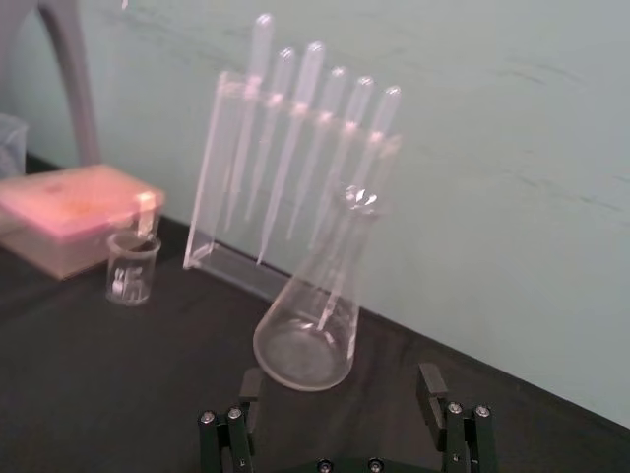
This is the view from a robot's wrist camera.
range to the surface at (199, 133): 71.5 cm
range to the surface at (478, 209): 59.2 cm
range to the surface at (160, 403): 25.3 cm
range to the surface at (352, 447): 26.9 cm
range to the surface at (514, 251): 59.4 cm
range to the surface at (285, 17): 59.8 cm
